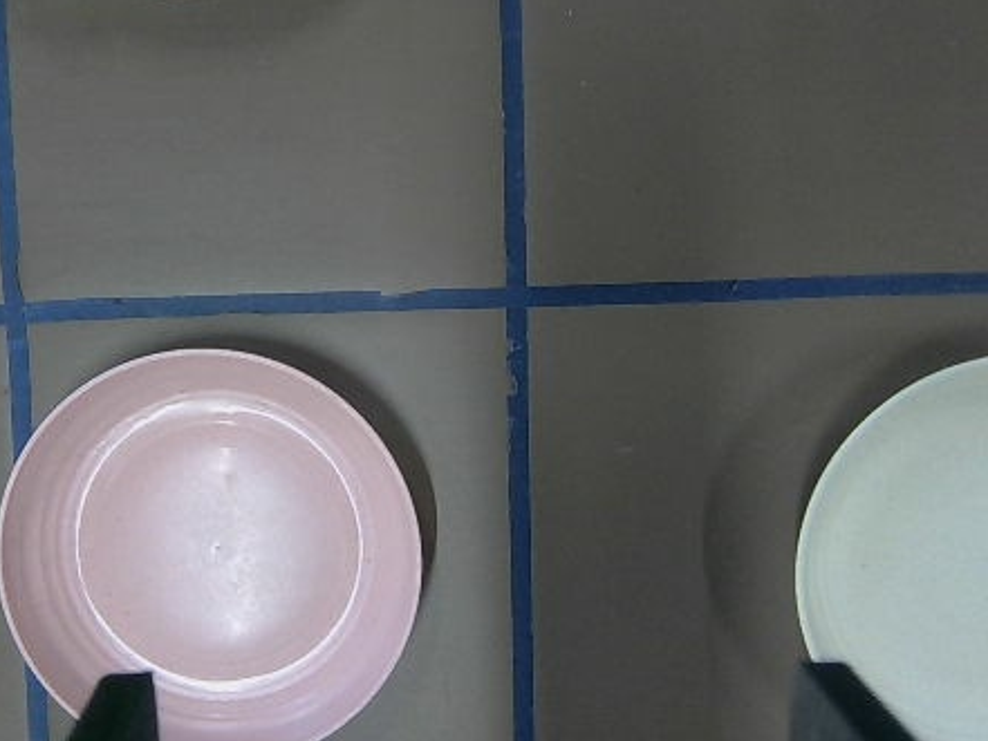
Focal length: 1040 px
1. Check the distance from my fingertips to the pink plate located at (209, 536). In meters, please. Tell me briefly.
I estimate 0.372 m.
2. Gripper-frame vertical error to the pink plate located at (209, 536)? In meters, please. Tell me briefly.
You'd move 0.091 m down.
